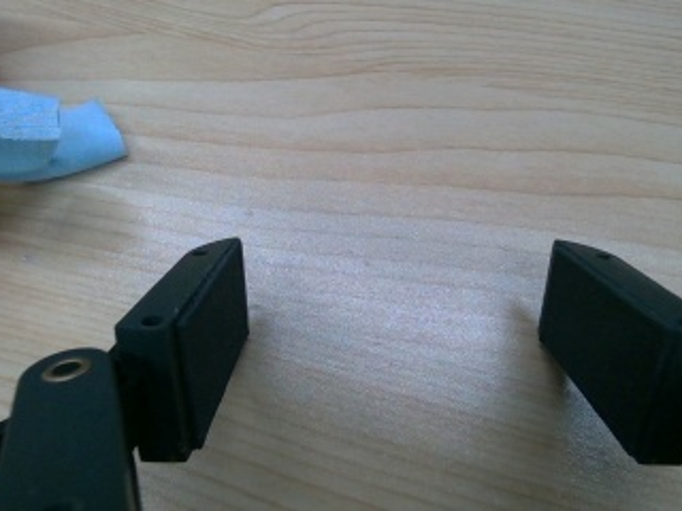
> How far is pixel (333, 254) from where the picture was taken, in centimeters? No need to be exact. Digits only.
11
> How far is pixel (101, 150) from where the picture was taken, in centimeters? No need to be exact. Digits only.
13
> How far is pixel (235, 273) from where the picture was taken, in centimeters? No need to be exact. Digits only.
9
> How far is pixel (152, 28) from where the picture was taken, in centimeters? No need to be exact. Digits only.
16
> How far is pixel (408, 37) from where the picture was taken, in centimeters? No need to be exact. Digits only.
15
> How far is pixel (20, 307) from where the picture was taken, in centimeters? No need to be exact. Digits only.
11
